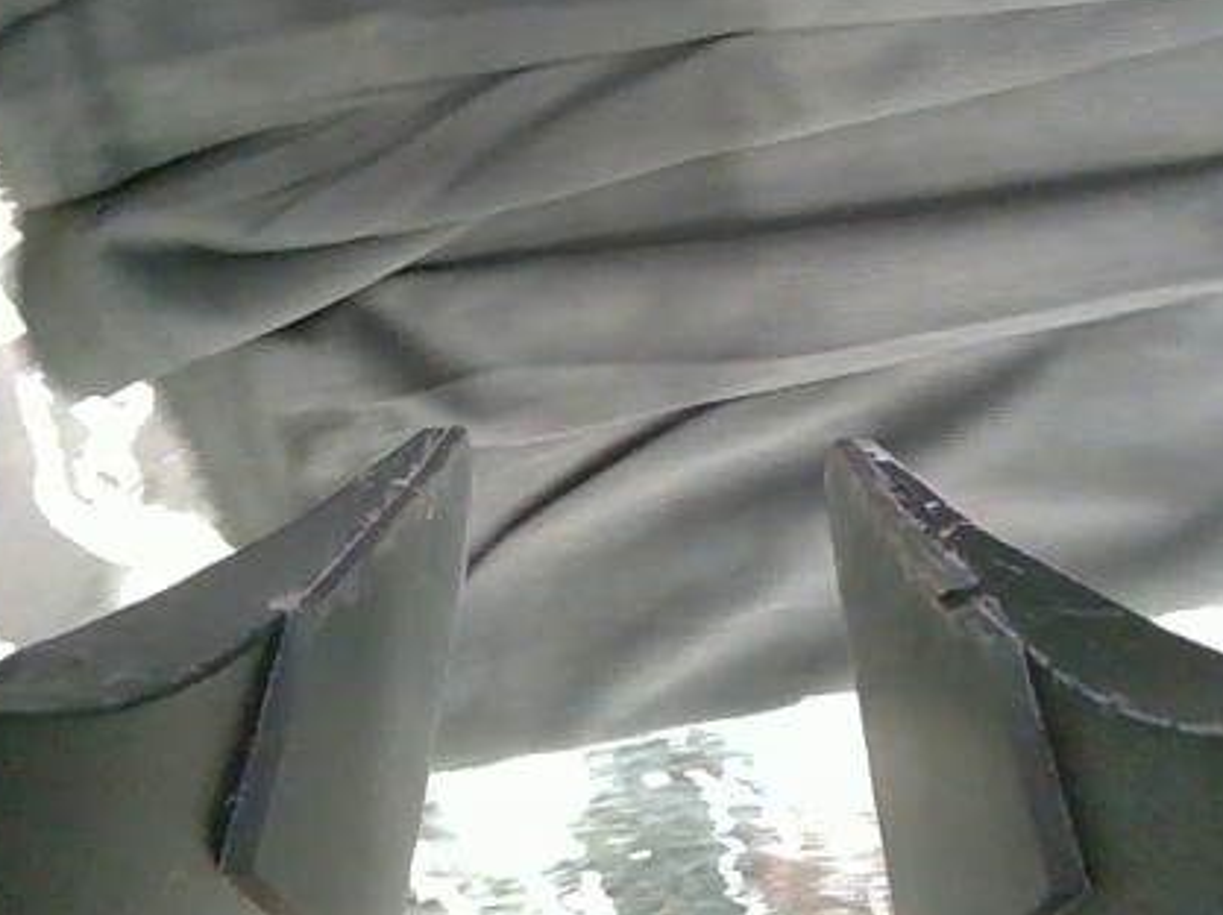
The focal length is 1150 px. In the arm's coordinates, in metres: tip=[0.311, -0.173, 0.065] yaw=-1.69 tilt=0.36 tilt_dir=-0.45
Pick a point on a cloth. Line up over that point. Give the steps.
Cloth: pixel (655, 45)
Spot straight below the gripper: (614, 265)
Error right in the picture ~ 0.007 m
Error up in the picture ~ 0.039 m
Picture right, in the arm's axes = (cos(yaw), sin(yaw)) = (cos(-1.69), sin(-1.69)) = (-0.119, -0.993)
Picture up, in the arm's axes = (-sin(yaw), cos(yaw)) = (0.993, -0.119)
Move = error right * picture right + error up * picture up = 0.007 * (-0.119, -0.993) + 0.039 * (0.993, -0.119) = (0.038, -0.012) m
Goal = tip + move = (0.311, -0.173) + (0.038, -0.012) = (0.349, -0.185) m
Distance to move = sqrt(0.038**2 + (-0.012)**2) = 0.040 m
Already lined up (within 0.02 m)? 0.040 >= 0.02, so no
